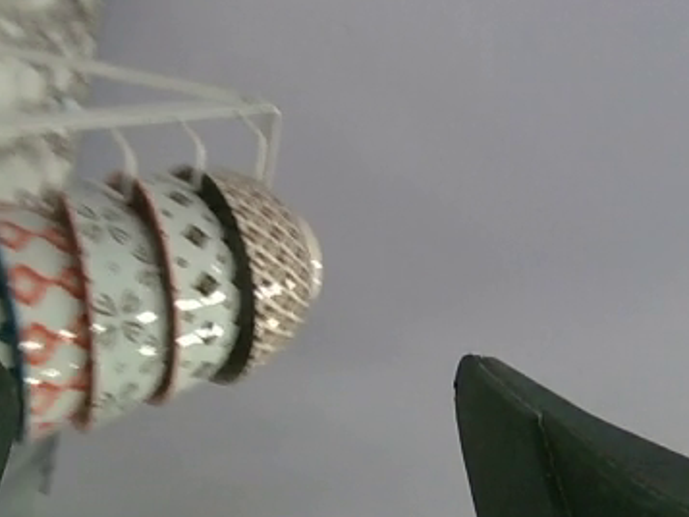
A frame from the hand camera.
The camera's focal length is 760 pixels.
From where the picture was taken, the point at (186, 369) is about 13.5 inches away.
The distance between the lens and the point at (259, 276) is 13.8 inches.
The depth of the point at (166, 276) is 12.9 inches.
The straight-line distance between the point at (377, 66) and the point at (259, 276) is 13.1 inches.
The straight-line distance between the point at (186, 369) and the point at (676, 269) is 17.2 inches.
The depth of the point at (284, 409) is 28.0 inches.
